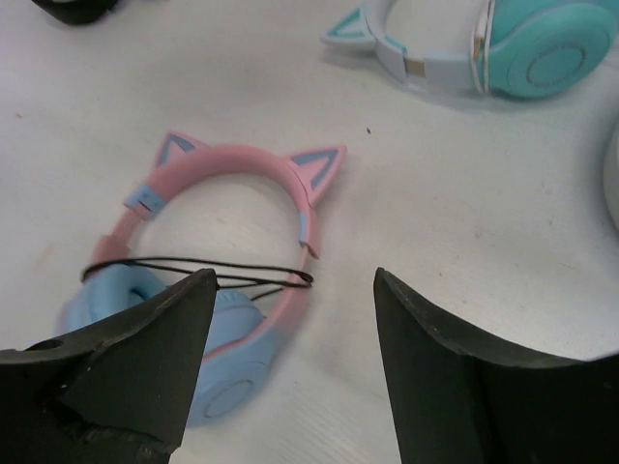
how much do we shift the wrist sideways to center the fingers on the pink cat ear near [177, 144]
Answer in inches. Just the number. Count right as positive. -4.4
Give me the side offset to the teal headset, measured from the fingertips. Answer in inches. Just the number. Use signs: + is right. 5.7
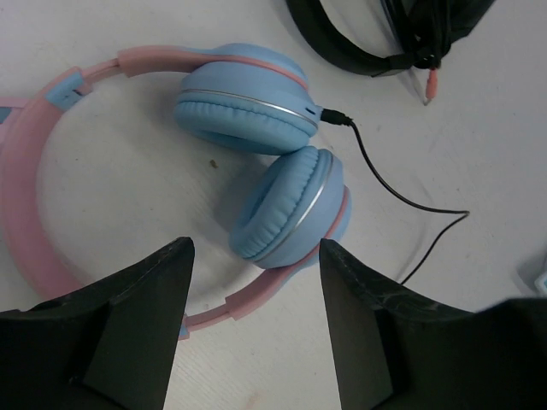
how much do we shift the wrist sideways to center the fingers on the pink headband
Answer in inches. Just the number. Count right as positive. -5.2
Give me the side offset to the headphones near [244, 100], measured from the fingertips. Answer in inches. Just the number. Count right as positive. -0.3
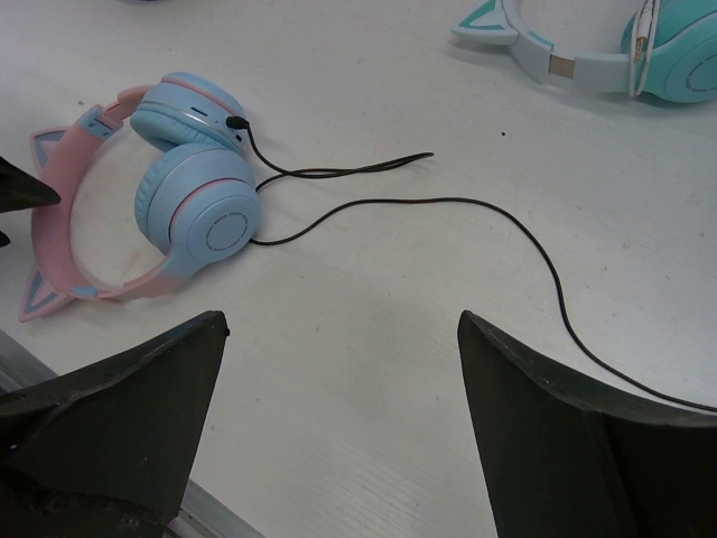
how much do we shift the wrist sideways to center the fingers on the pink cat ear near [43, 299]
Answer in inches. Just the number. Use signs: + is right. -9.5
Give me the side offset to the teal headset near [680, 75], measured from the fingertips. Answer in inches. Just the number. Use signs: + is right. 8.3
